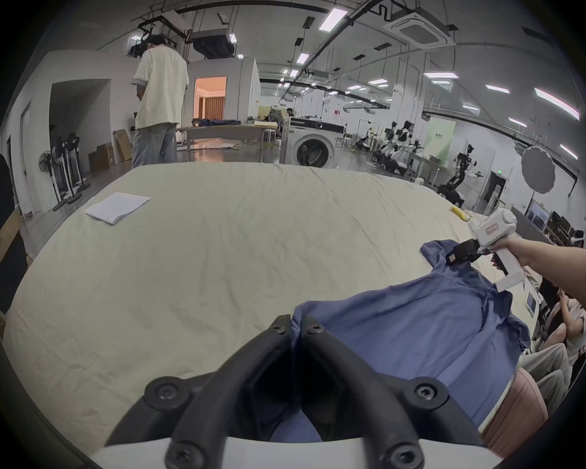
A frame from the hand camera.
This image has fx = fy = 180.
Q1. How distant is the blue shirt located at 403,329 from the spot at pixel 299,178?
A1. Approximately 0.663 meters

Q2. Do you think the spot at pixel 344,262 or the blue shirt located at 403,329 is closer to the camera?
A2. The blue shirt located at 403,329

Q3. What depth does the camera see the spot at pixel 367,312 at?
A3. Approximately 0.181 meters

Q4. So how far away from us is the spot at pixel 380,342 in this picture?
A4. Approximately 0.155 meters

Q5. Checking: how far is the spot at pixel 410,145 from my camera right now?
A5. Approximately 3.976 meters

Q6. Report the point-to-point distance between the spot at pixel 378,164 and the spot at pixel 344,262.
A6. Approximately 5.844 meters

